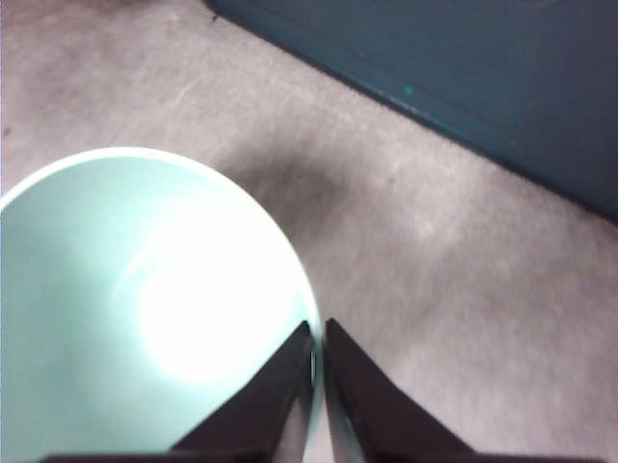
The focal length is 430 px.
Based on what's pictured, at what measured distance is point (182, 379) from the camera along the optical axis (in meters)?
0.171

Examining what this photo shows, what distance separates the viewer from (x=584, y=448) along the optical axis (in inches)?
6.62

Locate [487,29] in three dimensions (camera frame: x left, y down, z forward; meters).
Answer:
(-0.074, -0.088, 0.191)

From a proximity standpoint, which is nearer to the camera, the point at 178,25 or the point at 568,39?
the point at 568,39

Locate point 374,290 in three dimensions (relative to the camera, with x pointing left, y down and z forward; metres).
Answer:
(-0.025, 0.026, 0.188)

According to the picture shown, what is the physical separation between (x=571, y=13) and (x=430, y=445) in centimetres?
19.5

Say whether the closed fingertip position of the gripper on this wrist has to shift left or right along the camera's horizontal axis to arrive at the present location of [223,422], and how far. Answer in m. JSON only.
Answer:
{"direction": "left", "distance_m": 0.017}

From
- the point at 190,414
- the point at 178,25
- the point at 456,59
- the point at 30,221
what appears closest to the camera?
the point at 30,221

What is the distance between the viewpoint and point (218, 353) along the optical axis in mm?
171

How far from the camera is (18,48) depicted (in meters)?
0.233

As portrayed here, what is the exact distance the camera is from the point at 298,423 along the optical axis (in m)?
0.093

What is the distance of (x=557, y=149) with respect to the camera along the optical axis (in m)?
0.179

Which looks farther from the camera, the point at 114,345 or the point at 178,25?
the point at 178,25

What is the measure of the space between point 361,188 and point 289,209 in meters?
0.034

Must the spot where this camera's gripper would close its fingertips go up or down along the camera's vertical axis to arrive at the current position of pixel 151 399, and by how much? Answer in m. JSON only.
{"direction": "down", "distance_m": 0.035}

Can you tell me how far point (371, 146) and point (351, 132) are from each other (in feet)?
0.037

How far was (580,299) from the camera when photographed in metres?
0.175

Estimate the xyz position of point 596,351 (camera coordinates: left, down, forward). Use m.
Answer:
(-0.110, 0.048, 0.172)

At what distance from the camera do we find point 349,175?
196 millimetres

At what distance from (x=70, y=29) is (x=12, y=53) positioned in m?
0.036

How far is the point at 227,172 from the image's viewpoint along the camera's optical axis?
0.205 meters

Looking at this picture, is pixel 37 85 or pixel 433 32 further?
pixel 37 85

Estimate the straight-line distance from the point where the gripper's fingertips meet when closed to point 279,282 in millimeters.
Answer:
42

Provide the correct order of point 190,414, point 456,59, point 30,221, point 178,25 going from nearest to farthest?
point 30,221 → point 190,414 → point 456,59 → point 178,25

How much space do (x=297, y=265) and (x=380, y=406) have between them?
44mm

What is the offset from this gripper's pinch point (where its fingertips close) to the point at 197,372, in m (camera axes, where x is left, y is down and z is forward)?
(0.048, 0.026, 0.048)
